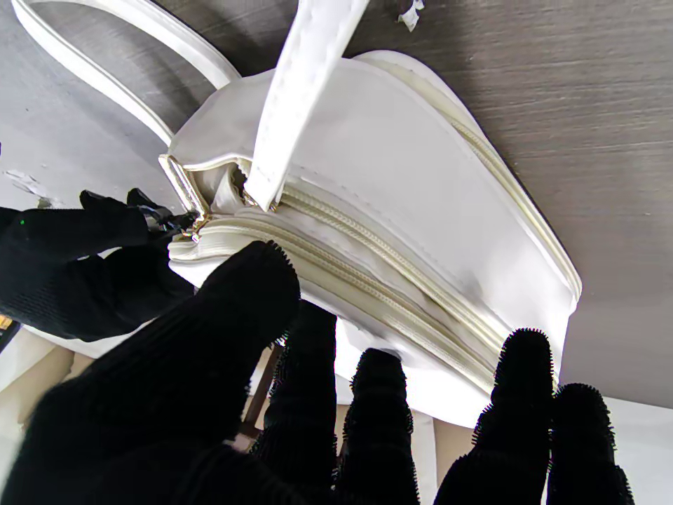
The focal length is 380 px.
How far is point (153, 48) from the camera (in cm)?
19.0
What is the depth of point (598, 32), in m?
0.123
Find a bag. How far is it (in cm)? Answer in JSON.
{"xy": [333, 160], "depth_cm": 13.2}
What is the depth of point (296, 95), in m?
0.098
